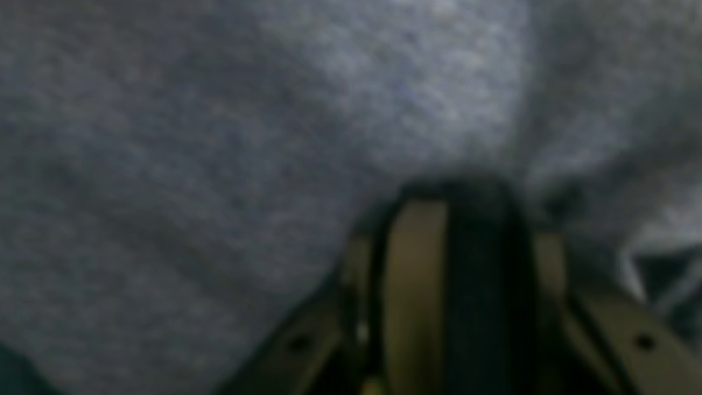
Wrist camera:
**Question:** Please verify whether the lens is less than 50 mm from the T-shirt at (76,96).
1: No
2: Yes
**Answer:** 1

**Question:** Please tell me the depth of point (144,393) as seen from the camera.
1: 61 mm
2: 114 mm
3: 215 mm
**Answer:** 2

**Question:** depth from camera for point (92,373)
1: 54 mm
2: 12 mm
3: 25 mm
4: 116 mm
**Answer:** 4

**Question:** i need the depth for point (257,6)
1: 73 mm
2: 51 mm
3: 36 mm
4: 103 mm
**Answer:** 4

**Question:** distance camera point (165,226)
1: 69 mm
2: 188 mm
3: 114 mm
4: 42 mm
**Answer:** 3

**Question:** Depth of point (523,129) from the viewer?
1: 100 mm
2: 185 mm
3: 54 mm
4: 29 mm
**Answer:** 1

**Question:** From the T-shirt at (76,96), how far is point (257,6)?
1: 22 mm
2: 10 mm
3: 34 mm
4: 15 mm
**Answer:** 3

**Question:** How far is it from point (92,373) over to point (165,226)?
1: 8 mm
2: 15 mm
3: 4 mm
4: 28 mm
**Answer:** 4

